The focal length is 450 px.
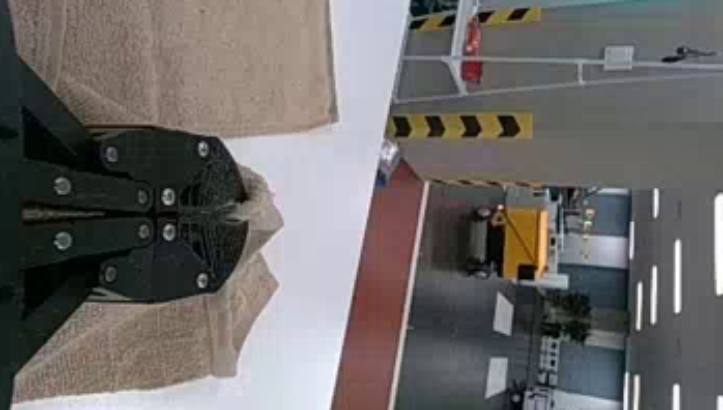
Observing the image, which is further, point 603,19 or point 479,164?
point 479,164

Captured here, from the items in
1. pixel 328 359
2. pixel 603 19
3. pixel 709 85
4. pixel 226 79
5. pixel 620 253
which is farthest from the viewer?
pixel 620 253

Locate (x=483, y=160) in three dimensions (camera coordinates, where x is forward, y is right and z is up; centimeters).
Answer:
(256.2, 71.0, 25.8)

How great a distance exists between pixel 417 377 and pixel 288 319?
323.0 centimetres

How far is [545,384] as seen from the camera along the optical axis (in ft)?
44.288

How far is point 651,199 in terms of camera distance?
9969mm

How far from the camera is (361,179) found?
1.698ft

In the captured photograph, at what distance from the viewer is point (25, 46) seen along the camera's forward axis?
211 mm

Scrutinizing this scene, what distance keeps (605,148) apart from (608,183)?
1.601ft

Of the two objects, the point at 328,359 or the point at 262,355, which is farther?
the point at 328,359

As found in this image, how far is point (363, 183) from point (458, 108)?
187.9 centimetres

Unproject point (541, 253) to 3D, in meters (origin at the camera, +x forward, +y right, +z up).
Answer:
(4.372, 1.810, -0.488)

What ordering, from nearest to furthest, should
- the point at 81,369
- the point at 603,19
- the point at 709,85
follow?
the point at 81,369, the point at 709,85, the point at 603,19

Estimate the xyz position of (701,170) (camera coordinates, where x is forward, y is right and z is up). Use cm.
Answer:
(214.2, 172.9, 17.6)

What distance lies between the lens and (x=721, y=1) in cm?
190.0

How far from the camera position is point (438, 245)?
3.667 meters

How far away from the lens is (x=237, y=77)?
325 millimetres

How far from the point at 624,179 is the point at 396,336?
169.6 centimetres

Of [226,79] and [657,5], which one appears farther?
[657,5]

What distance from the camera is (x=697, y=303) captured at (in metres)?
6.081

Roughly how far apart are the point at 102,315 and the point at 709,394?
7127 mm

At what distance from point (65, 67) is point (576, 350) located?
1560.9cm

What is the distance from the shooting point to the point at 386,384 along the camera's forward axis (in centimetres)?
282.5
